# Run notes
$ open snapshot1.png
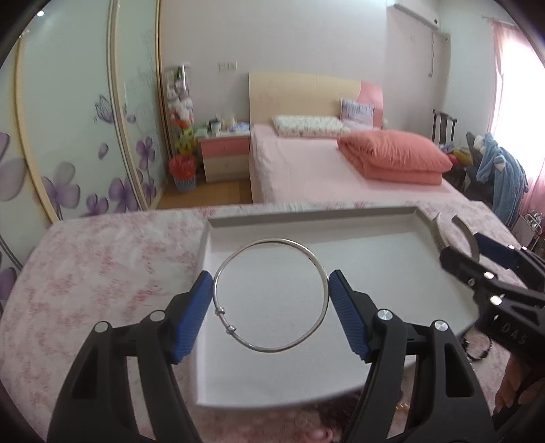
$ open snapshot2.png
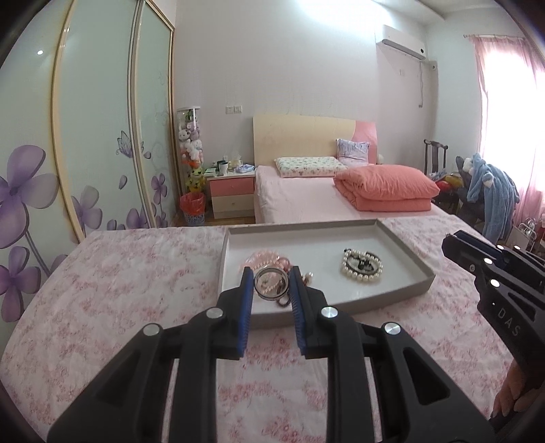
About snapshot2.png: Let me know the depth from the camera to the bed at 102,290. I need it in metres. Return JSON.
{"value_m": 0.27}
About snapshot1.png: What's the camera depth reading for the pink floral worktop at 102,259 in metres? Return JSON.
{"value_m": 0.23}
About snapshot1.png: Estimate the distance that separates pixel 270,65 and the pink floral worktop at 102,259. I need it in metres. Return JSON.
{"value_m": 2.14}
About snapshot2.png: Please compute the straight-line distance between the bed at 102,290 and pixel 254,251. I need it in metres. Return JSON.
{"value_m": 0.30}
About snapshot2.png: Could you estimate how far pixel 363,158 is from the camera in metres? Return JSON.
{"value_m": 2.16}
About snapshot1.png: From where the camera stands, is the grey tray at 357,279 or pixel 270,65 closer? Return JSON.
{"value": "grey tray at 357,279"}
